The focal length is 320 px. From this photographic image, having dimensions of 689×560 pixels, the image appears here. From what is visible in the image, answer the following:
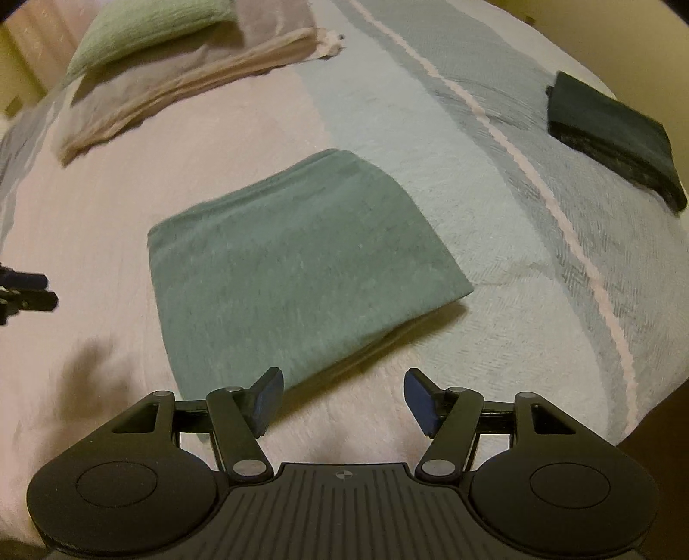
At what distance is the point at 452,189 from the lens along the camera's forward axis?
374 mm

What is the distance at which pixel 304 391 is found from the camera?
303 millimetres

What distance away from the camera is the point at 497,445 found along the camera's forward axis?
0.242 m

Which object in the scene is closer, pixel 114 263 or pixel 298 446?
pixel 298 446

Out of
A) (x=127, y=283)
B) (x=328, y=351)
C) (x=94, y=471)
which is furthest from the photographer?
(x=127, y=283)

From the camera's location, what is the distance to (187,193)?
451 mm

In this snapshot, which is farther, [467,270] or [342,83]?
[342,83]

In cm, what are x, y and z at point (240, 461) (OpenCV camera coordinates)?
(-2.0, 3.6, 5.8)

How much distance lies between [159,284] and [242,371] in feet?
0.532

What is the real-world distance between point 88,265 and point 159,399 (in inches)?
20.14

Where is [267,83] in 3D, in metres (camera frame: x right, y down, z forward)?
(-0.141, -0.432, 0.549)

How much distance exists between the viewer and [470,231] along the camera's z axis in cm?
34.9

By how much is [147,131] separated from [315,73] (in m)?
0.386

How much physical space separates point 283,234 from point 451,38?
0.696m

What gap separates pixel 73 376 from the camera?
1.128 ft

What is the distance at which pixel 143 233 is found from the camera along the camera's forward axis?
42.7 cm

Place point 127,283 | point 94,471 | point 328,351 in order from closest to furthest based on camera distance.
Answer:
point 94,471
point 328,351
point 127,283

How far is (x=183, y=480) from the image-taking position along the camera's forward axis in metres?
0.048

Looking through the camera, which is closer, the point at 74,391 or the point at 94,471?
the point at 94,471

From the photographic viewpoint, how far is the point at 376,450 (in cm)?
28.2

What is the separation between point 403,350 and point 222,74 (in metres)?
0.668

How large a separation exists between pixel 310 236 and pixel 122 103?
63.0cm

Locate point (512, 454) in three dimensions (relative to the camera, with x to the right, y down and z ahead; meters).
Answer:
(0.039, 0.035, 0.054)
